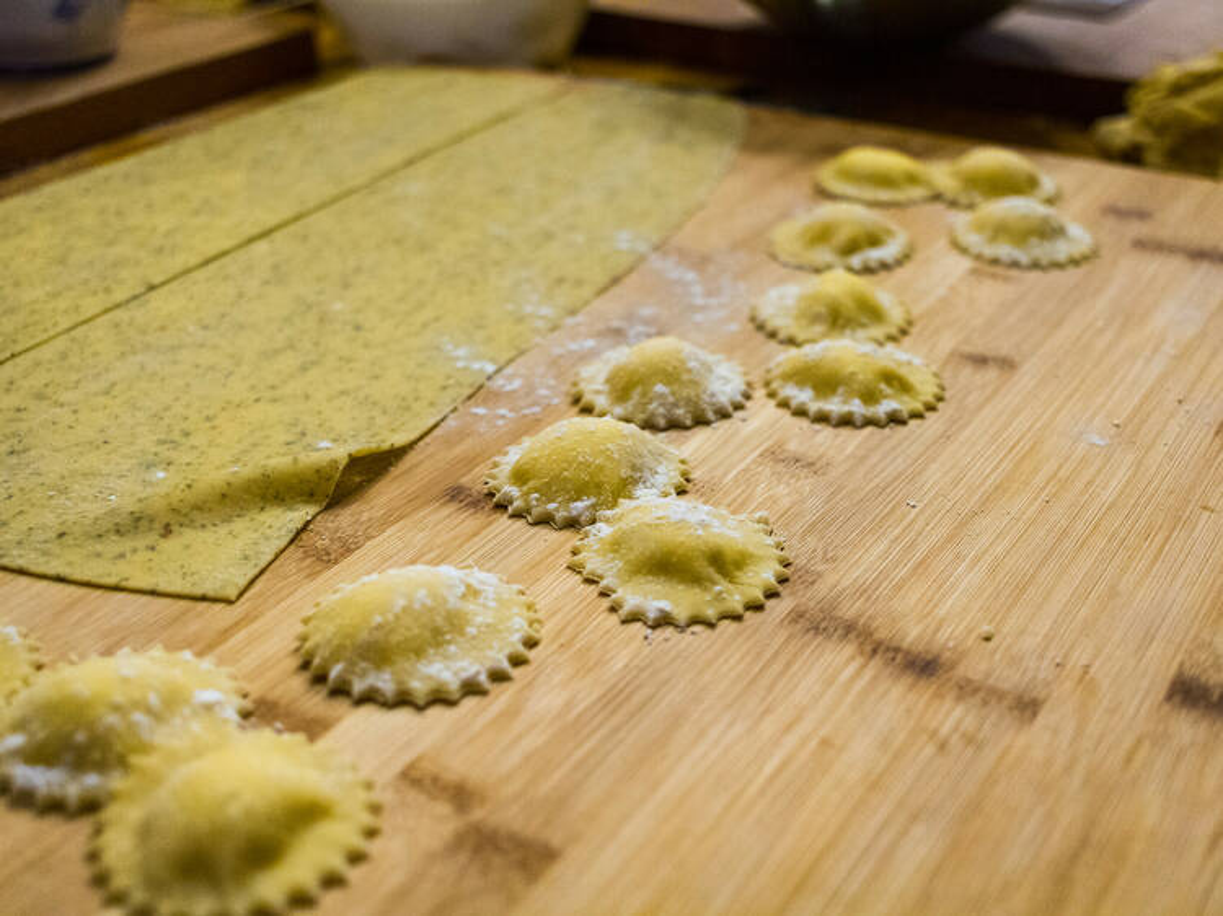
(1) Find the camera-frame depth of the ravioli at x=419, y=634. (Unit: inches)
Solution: about 18.6 inches
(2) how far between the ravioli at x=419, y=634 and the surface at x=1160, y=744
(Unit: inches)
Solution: about 7.0 inches
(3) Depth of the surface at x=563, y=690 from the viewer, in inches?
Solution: about 18.4 inches
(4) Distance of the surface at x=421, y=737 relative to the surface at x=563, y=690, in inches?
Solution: about 1.5 inches
